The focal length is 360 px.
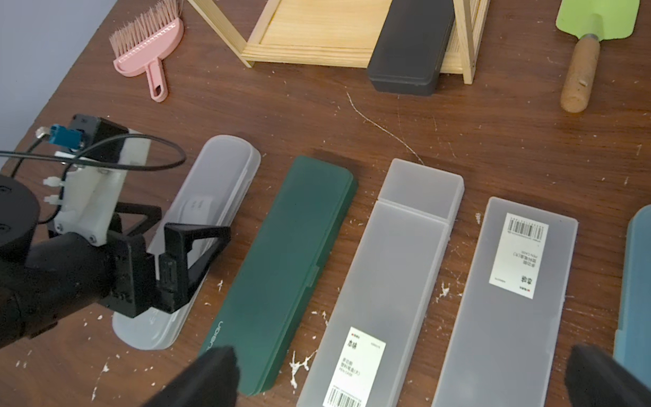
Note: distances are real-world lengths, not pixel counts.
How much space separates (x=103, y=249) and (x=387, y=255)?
0.239 meters

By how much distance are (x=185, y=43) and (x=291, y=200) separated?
384mm

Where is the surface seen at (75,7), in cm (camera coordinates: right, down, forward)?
(-45.6, -34.4, 72.3)

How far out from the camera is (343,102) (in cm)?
42.5

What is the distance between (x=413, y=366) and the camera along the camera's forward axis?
298 mm

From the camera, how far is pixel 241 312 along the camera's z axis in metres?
0.359

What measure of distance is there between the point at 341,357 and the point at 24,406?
36.4 cm

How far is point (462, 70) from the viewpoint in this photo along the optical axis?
1.114 ft

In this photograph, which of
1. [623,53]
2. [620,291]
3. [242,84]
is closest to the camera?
[620,291]

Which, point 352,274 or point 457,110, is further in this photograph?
point 457,110

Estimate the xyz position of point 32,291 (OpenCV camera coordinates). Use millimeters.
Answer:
(-199, 54, 294)

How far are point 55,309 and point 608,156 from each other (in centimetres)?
45.6

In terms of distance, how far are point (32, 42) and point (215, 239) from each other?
557 mm

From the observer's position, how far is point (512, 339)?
0.837 feet

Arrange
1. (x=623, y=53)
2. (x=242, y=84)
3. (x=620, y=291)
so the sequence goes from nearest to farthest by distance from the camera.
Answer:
(x=620, y=291), (x=623, y=53), (x=242, y=84)

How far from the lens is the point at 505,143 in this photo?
321 mm

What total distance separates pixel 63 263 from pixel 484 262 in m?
0.326

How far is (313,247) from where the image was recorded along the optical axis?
35.1 centimetres

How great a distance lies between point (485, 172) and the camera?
32.1cm

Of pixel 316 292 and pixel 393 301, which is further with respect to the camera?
pixel 316 292

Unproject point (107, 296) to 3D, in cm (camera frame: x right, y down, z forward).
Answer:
(-17.9, 7.1, 34.8)

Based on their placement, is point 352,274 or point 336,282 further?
point 336,282

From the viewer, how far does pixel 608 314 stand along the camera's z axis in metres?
0.244
